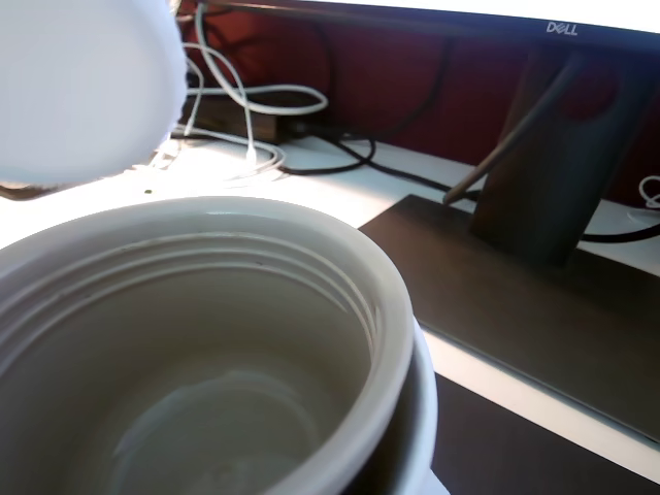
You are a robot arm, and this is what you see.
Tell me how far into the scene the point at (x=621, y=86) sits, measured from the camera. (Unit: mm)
roughly 203 millimeters
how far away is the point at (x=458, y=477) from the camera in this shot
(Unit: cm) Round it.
roughly 14 centimeters
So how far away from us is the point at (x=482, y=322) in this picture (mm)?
roughly 209 millimeters
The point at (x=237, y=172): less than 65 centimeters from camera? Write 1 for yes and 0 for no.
1
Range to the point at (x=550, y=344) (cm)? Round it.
roughly 20 centimeters
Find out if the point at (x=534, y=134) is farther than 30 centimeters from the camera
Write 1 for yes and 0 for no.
0
